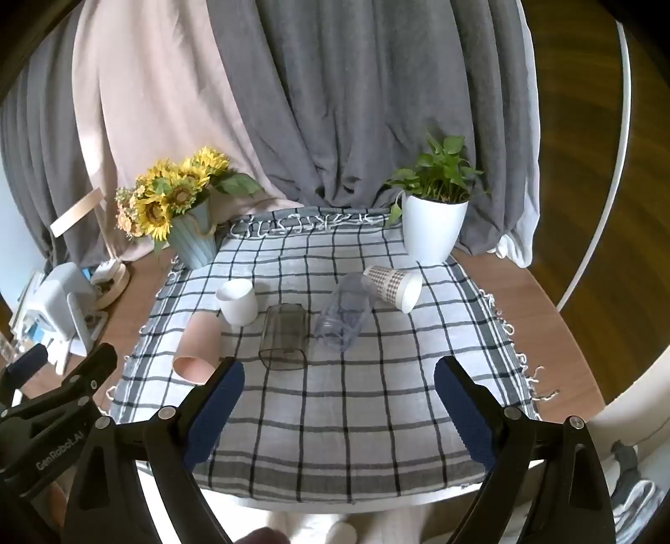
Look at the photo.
If the gripper were lined up over the smoky grey tumbler but meant to reach the patterned paper cup at pixel (396, 286), which way should it shift in the image, right or left?
right
Someone behind the camera is looking at the patterned paper cup at pixel (396, 286). Which way should they turn their head to see the white cup at pixel (238, 301), left or right?
left
With pixel x growing to the right, is the x of the green plant minus the x of the smoky grey tumbler negative or positive?
positive
Moving a pointer leftward across the image, is the white cup at pixel (238, 301) reached after the green plant?
yes
